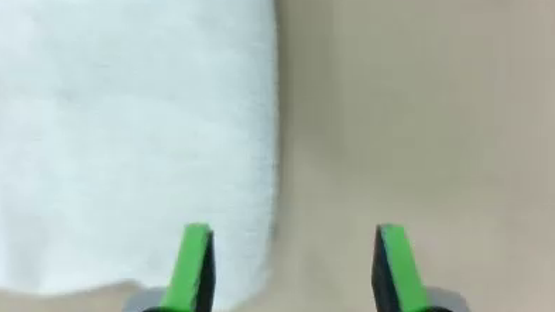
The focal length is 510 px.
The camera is 0.242 meters above the tabletop.
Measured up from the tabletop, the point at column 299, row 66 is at 0.000 meters.
